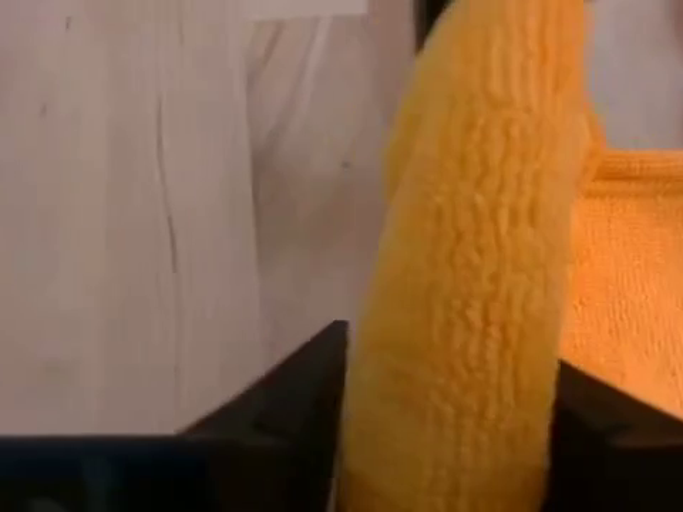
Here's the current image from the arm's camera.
point <231, 111> observed depth = 15.9 centimeters
point <57, 114> camera depth = 16.0 centimeters
line length point <130, 384> to point <394, 451> = 9.7 centimeters
depth to point <256, 276> = 14.2 centimeters
